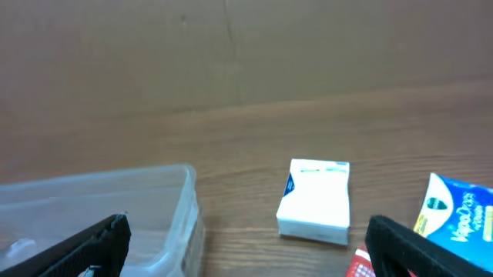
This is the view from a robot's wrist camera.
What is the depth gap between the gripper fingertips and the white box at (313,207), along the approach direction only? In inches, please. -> 6.4 inches.
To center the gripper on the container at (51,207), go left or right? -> Left.
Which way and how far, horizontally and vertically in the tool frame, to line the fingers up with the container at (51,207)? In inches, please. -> Left 11.1 inches, down 6.7 inches.
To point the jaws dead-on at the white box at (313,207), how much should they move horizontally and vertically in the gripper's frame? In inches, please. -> Right 3.2 inches, down 4.9 inches.
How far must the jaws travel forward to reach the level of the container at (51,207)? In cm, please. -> 21.1 centimetres.
